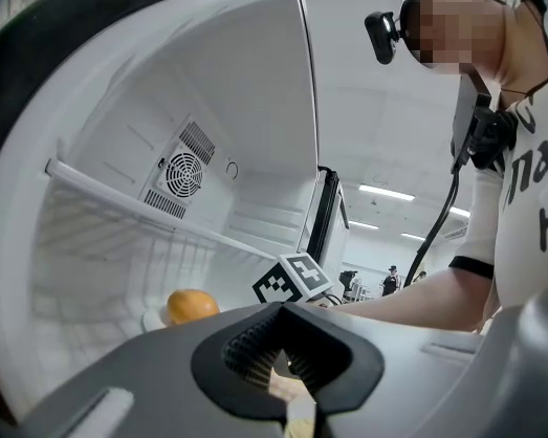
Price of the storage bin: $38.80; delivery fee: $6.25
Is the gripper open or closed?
It looks open.
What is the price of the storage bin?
The storage bin costs $38.80.
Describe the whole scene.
A gripper with dark, ridged fingers points into a white compartment that looks like the inside of a refrigerator, with a round fan grille on its back wall and an orange, rounded item near the bottom. On the right, a person in a white top with dark lettering is wearing a head-mounted device and reaching an arm forward. Behind them is a bright room with ceiling lights and a few people in the distance.
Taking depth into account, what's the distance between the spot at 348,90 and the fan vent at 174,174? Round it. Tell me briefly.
I'd say 304 cm.
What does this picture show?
It shows a wide-angle view from a gripper reaching into a white, fridge-like compartment, with a person standing at the right.
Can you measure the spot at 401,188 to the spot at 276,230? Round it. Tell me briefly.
It comes to 468 cm.
